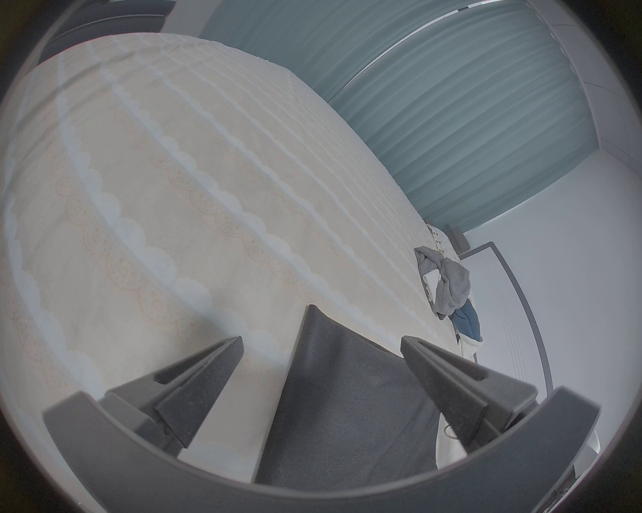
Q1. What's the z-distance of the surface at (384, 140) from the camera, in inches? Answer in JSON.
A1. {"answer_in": 44.5}

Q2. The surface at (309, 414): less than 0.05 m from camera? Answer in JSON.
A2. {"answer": false}

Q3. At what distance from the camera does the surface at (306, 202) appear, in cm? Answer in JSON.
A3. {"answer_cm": 21.3}

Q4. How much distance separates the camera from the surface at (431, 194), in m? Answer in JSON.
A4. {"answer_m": 1.307}

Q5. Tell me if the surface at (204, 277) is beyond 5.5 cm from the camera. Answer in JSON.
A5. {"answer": true}

